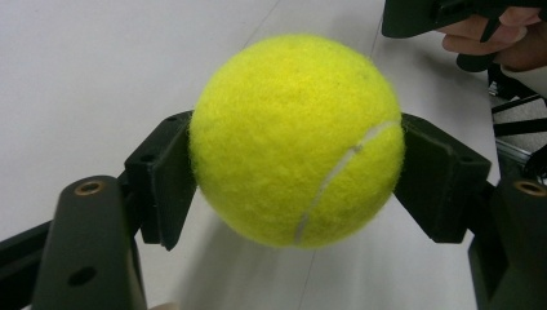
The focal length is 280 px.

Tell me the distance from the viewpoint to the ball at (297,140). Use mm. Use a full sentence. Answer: The ball at (297,140) sits 57 mm from the camera.
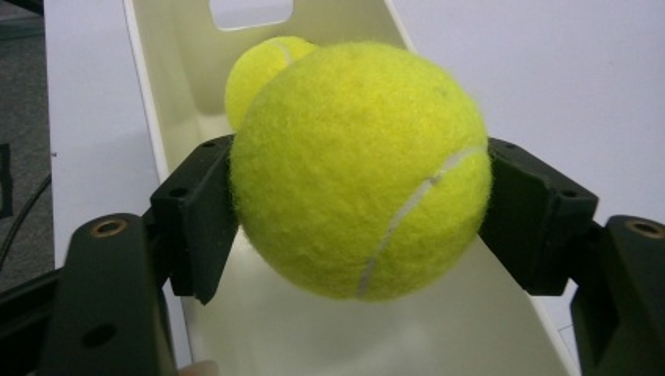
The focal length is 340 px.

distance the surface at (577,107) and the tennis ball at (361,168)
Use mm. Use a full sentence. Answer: The real-world distance between the surface at (577,107) and the tennis ball at (361,168) is approximately 266 mm.
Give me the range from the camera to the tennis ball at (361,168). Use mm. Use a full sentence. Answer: From the lens, the tennis ball at (361,168) is about 58 mm away.
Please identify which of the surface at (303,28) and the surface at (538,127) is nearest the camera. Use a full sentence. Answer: Comparing how far the surface at (303,28) and the surface at (538,127) are from the camera, the nearer is the surface at (303,28).
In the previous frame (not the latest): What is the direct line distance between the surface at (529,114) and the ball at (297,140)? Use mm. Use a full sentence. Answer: The vector from the surface at (529,114) to the ball at (297,140) has a length of 1645 mm.
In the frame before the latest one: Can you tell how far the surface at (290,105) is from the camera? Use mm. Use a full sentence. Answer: The surface at (290,105) appears at a camera distance of 57 mm.
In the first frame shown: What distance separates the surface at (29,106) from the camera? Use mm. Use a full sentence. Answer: Along the camera's viewing axis, the surface at (29,106) is 148 mm out.
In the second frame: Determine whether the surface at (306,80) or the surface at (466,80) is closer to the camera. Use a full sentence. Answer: Of the surface at (466,80) and the surface at (306,80), the one nearer the lens is the surface at (306,80).
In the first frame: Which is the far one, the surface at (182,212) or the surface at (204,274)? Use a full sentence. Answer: Comparing how far the surface at (182,212) and the surface at (204,274) are from the camera, the farther is the surface at (204,274).
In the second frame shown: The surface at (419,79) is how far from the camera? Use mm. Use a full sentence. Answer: The picture puts the surface at (419,79) at a depth of 63 mm.
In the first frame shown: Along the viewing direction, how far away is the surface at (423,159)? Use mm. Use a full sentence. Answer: The camera is separated from the surface at (423,159) by 77 mm.
